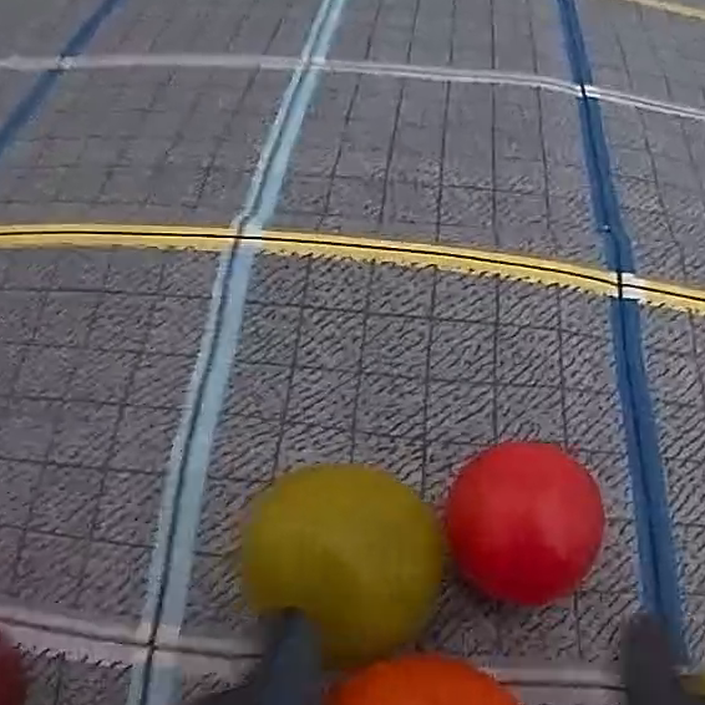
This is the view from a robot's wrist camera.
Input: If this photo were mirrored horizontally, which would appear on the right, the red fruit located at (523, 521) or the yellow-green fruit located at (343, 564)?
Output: The yellow-green fruit.
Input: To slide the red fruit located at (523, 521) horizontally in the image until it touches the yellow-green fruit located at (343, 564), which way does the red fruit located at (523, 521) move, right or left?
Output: Left.
